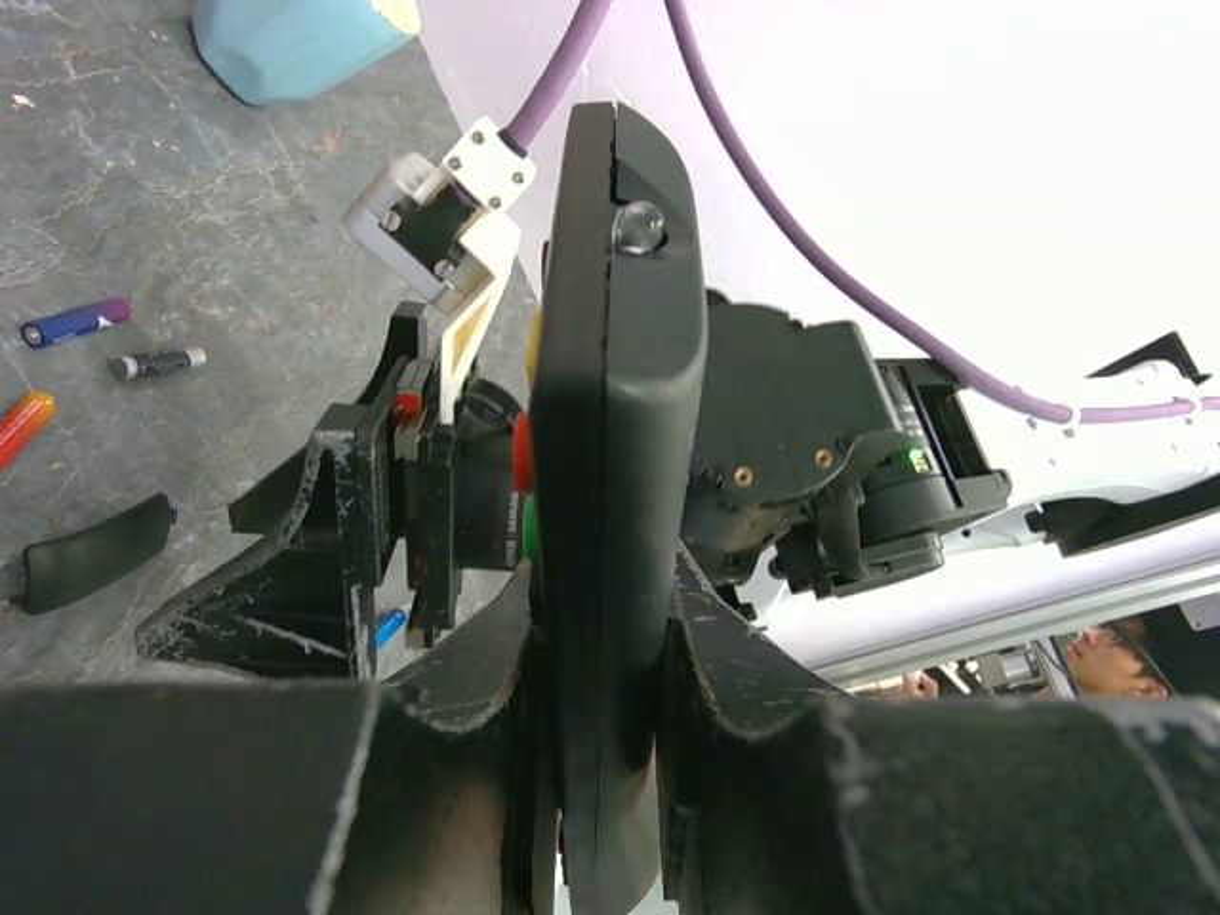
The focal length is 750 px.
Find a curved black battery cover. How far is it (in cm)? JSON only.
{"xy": [624, 315], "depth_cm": 6.3}
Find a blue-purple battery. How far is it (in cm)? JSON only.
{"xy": [44, 332], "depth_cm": 27.7}
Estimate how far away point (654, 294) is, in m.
0.065
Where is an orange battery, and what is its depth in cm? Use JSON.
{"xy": [31, 414], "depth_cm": 26.1}
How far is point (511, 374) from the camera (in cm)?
67.0
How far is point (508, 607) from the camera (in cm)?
10.3
